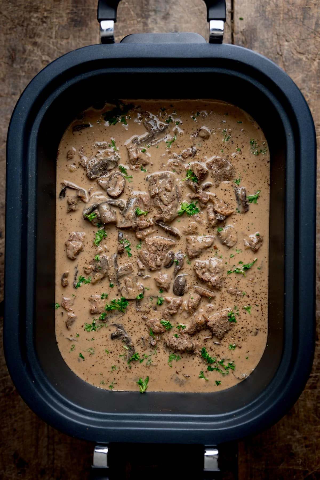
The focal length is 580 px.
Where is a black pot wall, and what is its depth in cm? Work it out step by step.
Location: (39, 242)
Endpoints: (154, 441), (162, 46)
Apparent size = sqrt((162 - 154)^2 + (441 - 46)^2) = 395 px
Physical size ≈ 32.5 cm
Distance from the camera = focal length * physical size / apparent size = 580 * 32.5 / 395 = 47.7 cm
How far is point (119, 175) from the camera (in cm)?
52.6
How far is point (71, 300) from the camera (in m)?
0.526
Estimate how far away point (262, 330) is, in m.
0.522
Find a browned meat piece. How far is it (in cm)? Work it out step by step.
Location: (164, 195)
Endpoints: (160, 173), (169, 221)
Apparent size = sqrt((169 - 160)^2 + (221 - 173)^2) = 49 px
Physical size ≈ 4.3 cm
Distance from the camera = focal length * physical size / apparent size = 580 * 4.3 / 49 = 50.9 cm
